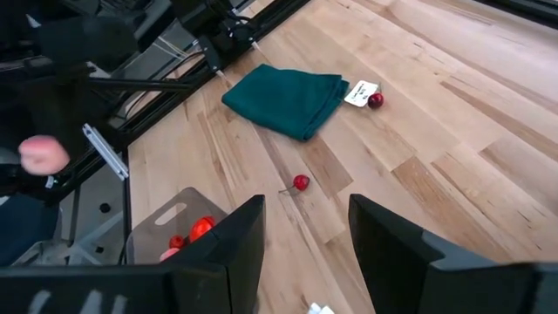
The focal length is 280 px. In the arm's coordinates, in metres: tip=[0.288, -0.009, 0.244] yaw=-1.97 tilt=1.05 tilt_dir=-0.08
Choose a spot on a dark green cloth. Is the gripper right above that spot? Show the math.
Dark green cloth: pixel (283, 98)
Spot straight below the gripper: (411, 298)
Offset right in the picture ≈ -0.139 m
Offset up in the picture ≈ 0.343 m
Picture right, in the arm's axes = (cos(yaw), sin(yaw)) = (cos(-1.97), sin(-1.97)) = (-0.389, -0.921)
Picture up, in the arm's axes = (-sin(yaw), cos(yaw)) = (0.921, -0.389)
Move = offset right × picture right + offset up × picture up = -0.139 × (-0.389, -0.921) + 0.343 × (0.921, -0.389) = (0.370, -0.005) m
Target = tip + move = (0.288, -0.009) + (0.370, -0.005) = (0.658, -0.014) m
Distance to move = √(0.370² + (-0.005)²) = 0.370 m
Lined up (within 0.02 m)? 0.370 ≥ 0.02, so no
